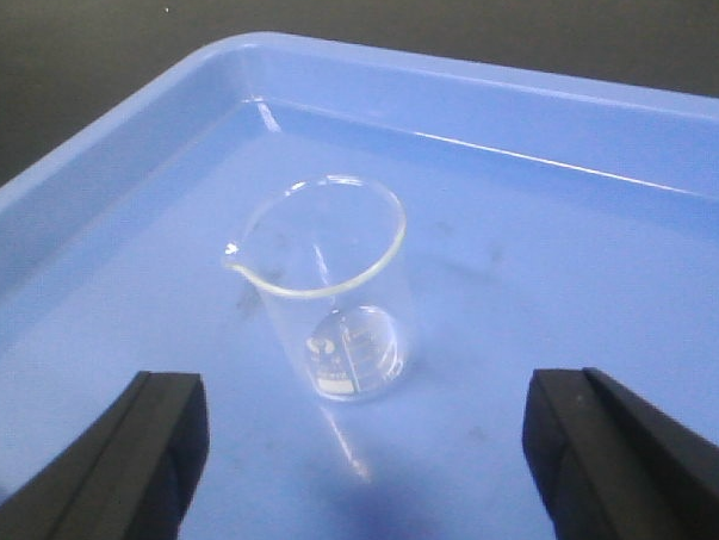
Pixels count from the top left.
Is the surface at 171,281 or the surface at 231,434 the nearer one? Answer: surface at 231,434
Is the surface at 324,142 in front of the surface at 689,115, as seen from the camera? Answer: Nope.
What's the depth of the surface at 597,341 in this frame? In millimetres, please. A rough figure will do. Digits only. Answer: 196
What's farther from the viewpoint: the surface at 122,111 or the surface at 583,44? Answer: surface at 583,44
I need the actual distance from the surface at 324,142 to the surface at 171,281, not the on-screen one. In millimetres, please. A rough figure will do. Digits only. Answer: 106
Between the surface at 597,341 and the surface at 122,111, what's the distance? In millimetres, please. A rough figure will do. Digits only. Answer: 236
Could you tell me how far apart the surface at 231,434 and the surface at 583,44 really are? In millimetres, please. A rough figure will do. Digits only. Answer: 287
